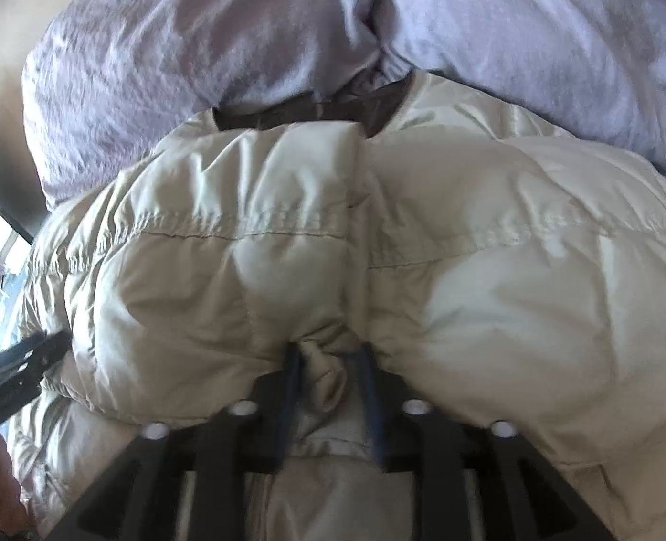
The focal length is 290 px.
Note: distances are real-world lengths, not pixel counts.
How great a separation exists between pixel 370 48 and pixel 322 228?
232 millimetres

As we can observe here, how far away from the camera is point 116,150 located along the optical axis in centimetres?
26.7

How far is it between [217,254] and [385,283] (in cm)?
7.6

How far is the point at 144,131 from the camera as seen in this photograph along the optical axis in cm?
25.1

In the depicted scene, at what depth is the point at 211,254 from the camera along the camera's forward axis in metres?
0.107

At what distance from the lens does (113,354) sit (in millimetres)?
97

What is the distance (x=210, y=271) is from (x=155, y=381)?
51mm

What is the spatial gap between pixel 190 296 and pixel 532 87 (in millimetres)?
292

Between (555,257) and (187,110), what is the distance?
0.320m

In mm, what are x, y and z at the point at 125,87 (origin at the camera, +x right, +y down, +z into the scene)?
(-216, -195, 203)

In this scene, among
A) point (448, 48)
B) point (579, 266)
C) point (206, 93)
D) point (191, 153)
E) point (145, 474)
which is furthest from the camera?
point (206, 93)

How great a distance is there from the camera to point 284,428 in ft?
0.230

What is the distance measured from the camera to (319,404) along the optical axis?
99 millimetres

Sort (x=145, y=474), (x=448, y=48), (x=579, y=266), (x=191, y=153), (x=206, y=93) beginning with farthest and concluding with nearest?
(x=206, y=93) > (x=448, y=48) > (x=191, y=153) > (x=579, y=266) > (x=145, y=474)

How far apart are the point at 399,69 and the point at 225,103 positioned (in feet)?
0.566

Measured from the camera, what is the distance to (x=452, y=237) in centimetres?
12.8

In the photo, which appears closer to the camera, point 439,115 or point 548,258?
point 548,258

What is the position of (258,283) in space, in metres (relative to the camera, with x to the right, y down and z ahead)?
(-0.027, 0.005, 0.103)

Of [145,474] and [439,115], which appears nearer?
[145,474]

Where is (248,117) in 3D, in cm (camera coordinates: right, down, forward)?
(-7.9, -14.5, 24.2)

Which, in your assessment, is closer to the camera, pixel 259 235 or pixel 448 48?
pixel 259 235

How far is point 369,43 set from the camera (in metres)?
0.214

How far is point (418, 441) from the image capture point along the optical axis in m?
0.063
